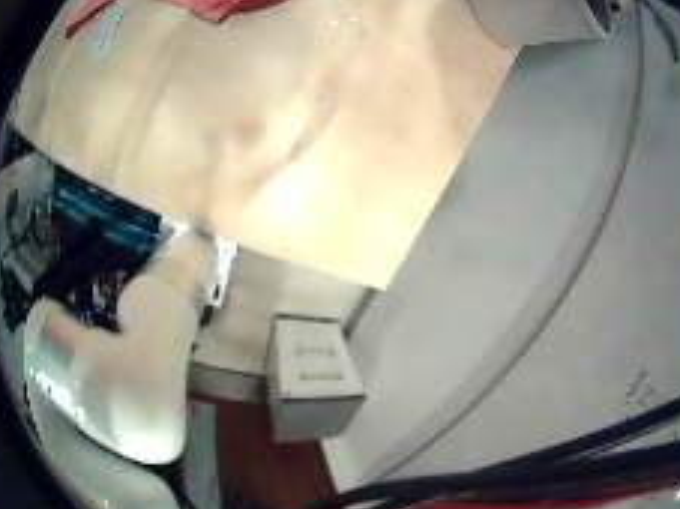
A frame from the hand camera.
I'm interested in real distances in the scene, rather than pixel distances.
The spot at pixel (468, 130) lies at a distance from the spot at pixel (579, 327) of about 0.59 meters.
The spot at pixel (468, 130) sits 0.32 meters from the camera.
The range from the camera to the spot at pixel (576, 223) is 0.42 meters.
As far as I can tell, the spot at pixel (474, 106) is 0.30 meters from the camera.
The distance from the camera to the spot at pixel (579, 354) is 0.35 meters.
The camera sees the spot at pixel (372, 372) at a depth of 1.09 meters.
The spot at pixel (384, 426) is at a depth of 0.90 meters.
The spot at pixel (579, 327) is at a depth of 0.37 meters.
